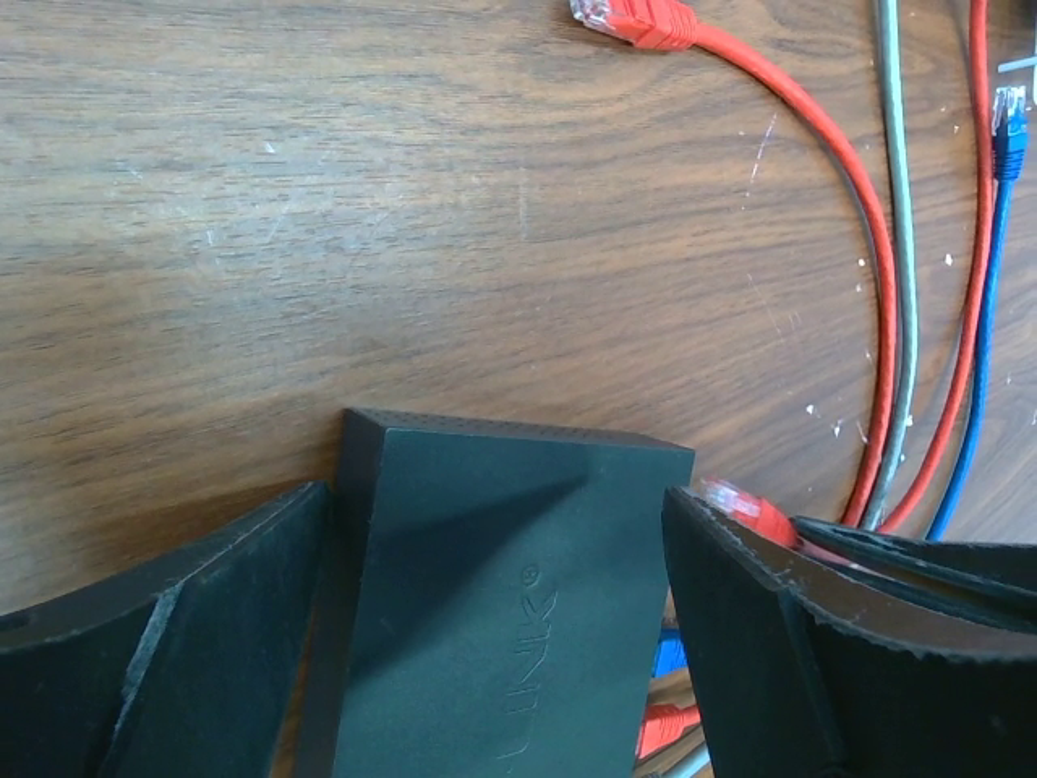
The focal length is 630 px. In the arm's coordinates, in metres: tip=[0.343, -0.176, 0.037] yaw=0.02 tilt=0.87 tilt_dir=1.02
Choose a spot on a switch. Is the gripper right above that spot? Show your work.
Switch: pixel (503, 618)
Spot straight below the gripper: (493, 498)
Gap right in the image ≈ 0.003 m
Gap up in the image ≈ -0.032 m
Image right, in the arm's axes = (cos(yaw), sin(yaw)) = (cos(0.02), sin(0.02)) = (1.000, 0.020)
Image up, in the arm's axes = (-sin(yaw), cos(yaw)) = (-0.020, 1.000)
Move = gap right × image right + gap up × image up = 0.003 × (1.000, 0.020) + (-0.032) × (-0.020, 1.000) = (0.004, -0.032) m
New position = tip + move = (0.343, -0.176) + (0.004, -0.032) = (0.347, -0.208) m
Length of the move = √(0.004² + (-0.032)²) = 0.032 m
Lined up (within 0.02 m)? 0.032 ≥ 0.02, so no
